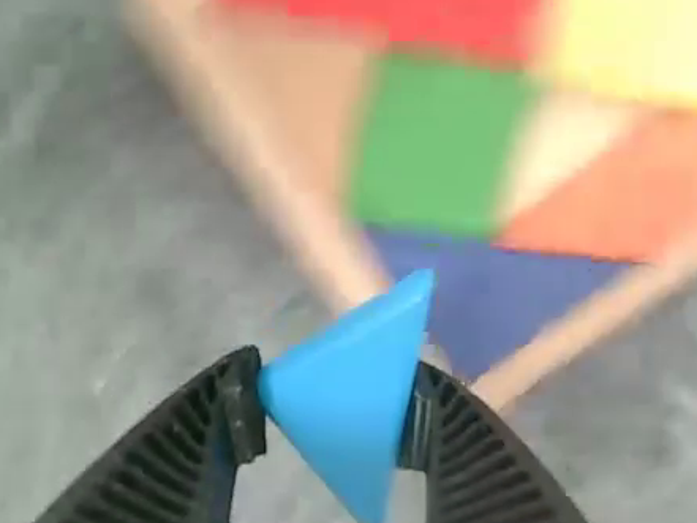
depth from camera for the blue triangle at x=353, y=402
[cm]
11.9 cm
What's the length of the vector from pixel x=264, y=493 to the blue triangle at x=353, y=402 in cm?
6.8 cm
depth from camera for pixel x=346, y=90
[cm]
15.0 cm
